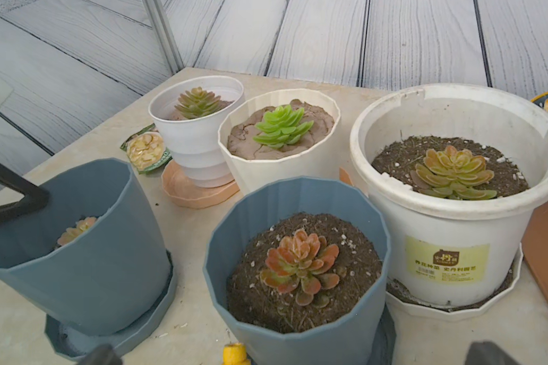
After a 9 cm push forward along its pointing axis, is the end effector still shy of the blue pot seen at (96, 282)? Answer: yes
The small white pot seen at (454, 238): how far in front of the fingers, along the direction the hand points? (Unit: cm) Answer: 14.8 cm forward.
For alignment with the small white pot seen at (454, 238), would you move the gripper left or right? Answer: From what I can see, right.
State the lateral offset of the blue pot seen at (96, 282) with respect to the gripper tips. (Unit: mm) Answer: Looks like 174 mm left.
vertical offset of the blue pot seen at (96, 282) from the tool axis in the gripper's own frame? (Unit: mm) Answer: In the tool frame, the vertical correction needed to align with the blue pot seen at (96, 282) is 147 mm down.
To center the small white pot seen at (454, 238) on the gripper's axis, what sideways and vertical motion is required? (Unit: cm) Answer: The gripper should go 11.6 cm right and 8.9 cm down.
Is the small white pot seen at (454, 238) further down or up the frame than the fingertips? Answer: In the frame, the small white pot seen at (454, 238) appears further up.
